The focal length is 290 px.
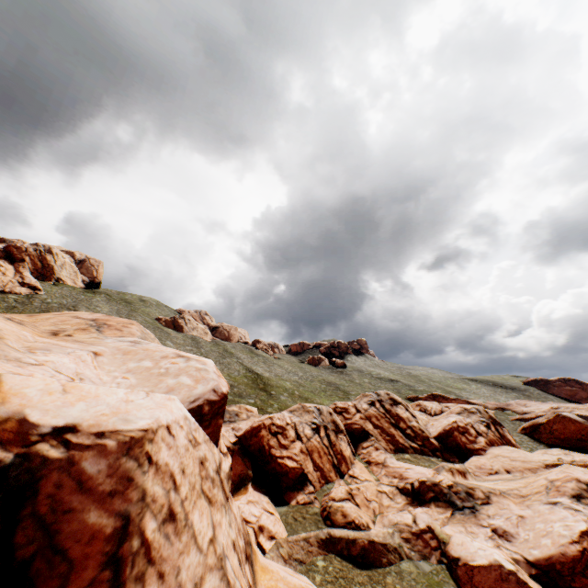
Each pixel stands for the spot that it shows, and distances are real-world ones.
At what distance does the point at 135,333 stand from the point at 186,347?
5751cm

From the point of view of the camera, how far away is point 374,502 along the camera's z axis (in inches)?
1129

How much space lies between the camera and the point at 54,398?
7.69 m

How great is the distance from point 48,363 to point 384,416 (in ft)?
145

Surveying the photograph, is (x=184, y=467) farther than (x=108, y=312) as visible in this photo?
No

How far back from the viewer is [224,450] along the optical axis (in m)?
17.3

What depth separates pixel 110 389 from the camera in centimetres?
896

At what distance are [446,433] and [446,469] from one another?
37.9ft

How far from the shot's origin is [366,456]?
38.7 meters

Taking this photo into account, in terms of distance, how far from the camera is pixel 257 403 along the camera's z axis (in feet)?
174

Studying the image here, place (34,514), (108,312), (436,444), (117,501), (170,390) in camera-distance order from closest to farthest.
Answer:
(34,514)
(117,501)
(170,390)
(436,444)
(108,312)

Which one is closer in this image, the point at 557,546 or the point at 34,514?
the point at 34,514

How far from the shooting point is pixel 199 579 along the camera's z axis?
743 centimetres

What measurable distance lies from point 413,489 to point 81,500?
32989 mm

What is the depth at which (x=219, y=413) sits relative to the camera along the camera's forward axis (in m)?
14.9

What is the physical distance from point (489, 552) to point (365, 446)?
1995 cm

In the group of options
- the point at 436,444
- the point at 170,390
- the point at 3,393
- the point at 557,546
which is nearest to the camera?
the point at 3,393

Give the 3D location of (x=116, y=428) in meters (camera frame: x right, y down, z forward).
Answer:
(-4.72, 3.57, 7.81)

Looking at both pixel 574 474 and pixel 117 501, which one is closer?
pixel 117 501

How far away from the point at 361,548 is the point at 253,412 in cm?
2690

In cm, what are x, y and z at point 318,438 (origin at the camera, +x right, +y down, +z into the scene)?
(284, 1689, 3431)

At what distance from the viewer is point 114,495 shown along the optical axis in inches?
262

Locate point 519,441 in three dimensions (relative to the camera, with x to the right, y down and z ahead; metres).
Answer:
(39.32, 25.71, 51.25)
